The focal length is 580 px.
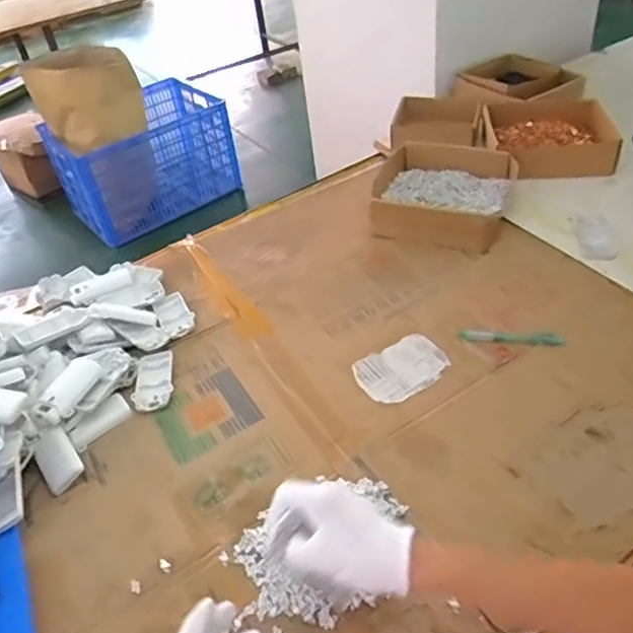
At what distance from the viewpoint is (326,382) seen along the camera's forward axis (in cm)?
72.8

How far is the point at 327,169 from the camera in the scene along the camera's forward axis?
1.69 m

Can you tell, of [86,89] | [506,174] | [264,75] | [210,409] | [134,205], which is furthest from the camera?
[264,75]

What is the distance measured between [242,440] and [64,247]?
174.4cm

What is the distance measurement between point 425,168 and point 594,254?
317 mm

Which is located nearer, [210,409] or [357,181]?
[210,409]

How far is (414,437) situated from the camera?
2.150 ft

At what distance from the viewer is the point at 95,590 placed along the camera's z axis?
22.85 inches

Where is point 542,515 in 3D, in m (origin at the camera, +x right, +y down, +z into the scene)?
(0.222, 0.195, 0.585)

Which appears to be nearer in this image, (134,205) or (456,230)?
(456,230)

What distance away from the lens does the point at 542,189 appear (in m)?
0.92

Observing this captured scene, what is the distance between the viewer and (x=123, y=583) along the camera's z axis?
22.94 inches

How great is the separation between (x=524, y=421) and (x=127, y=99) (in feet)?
5.68

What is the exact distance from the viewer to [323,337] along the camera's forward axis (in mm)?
784

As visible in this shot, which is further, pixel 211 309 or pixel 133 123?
pixel 133 123

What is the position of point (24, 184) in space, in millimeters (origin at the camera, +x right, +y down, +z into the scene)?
(-1106, -504, 2183)

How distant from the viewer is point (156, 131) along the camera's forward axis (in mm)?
2023

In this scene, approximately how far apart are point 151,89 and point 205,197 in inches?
17.81

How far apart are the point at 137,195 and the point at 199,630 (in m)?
1.80

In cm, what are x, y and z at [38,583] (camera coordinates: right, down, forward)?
(-27.3, 26.1, 58.9)

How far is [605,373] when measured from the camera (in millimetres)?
675

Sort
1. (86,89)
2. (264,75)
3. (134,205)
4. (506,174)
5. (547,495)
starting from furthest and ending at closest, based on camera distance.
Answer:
1. (264,75)
2. (134,205)
3. (86,89)
4. (506,174)
5. (547,495)

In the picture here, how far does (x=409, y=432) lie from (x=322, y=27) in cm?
110.4
